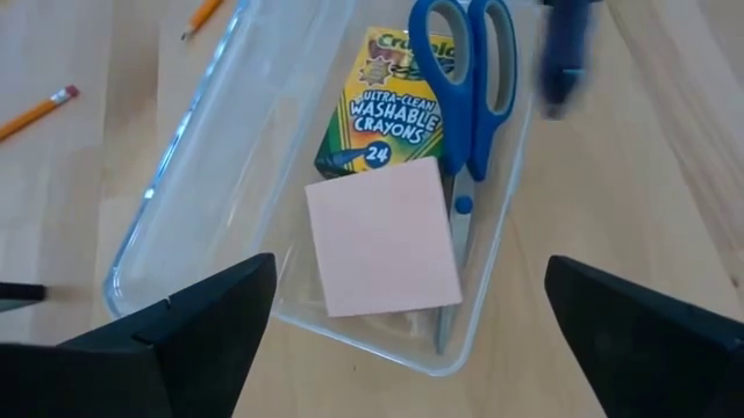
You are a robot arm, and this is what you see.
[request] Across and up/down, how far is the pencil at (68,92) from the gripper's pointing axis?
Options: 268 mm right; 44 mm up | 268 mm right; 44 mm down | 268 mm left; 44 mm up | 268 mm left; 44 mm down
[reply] 268 mm left; 44 mm up
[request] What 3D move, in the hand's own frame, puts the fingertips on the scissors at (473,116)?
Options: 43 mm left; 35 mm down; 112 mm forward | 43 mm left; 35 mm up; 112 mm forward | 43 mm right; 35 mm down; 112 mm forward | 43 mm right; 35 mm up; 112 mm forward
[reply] 43 mm right; 35 mm up; 112 mm forward
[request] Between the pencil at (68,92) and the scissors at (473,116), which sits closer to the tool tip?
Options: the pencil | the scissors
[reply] the scissors
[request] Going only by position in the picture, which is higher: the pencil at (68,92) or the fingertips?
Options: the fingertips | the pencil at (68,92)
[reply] the pencil at (68,92)
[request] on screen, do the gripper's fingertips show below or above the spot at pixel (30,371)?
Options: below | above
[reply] above
